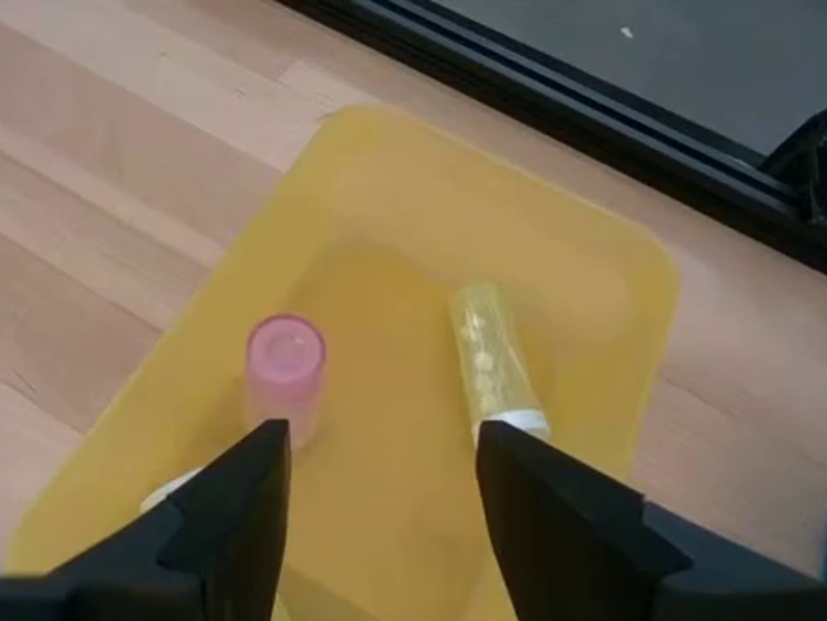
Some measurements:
the pink bottle at pixel (285, 357) separation from fingertips (centimeters) = 6.7
the yellow bin at pixel (616, 302) L/R of the gripper = right
finger-to-pale bottle at pixel (496, 361) gap (centimeters) = 13.1
approach-axis distance from the fingertips to the yellow bin at pixel (616, 302) (centimeters) = 14.9
